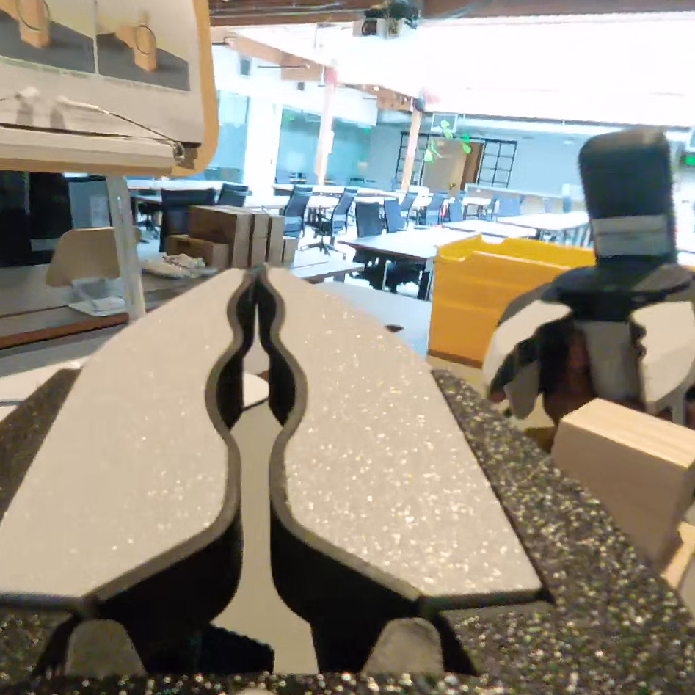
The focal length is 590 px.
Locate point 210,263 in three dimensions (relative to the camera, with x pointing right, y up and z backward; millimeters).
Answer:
(-674, 407, -2743)

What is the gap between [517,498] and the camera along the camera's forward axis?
0.08 metres

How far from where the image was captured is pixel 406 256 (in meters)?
4.21

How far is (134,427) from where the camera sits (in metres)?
0.08

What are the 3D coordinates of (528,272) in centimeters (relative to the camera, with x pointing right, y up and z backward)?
(15.1, 6.6, -54.2)

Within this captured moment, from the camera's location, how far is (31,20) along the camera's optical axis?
325 mm

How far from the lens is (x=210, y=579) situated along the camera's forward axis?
0.07m

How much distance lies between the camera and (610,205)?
0.38m

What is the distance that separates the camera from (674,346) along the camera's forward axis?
301 mm

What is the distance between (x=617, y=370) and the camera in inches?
14.56

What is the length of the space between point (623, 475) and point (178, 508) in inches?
7.32

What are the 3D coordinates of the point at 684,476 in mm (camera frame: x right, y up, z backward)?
(104, -41, -209)

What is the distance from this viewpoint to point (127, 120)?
1.252ft
